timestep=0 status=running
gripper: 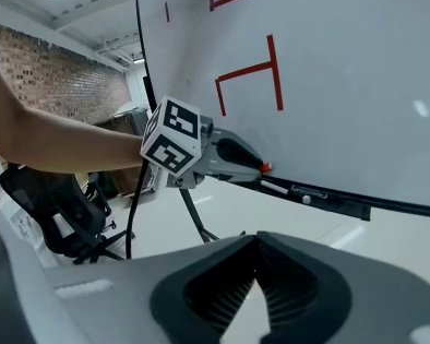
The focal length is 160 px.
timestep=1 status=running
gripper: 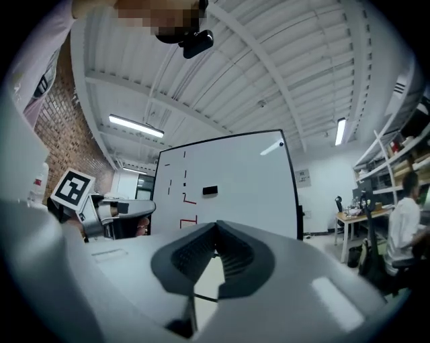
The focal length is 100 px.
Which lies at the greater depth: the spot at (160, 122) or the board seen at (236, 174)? the spot at (160, 122)
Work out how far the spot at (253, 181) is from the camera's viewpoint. roughly 652 mm
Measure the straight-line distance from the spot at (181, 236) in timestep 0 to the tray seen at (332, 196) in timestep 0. roughly 1726 mm
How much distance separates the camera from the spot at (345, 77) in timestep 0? roughly 148 mm
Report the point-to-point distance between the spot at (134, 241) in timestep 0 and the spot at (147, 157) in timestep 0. roughly 2051 mm
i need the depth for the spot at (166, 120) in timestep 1 roughly 2129 mm
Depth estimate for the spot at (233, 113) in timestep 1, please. roughly 2001 mm
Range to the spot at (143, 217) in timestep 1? roughly 158 mm
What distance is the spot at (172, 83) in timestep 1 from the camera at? roughly 1310 mm
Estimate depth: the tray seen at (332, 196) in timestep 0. roughly 233 mm
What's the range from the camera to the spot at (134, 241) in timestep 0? roughly 1891 mm
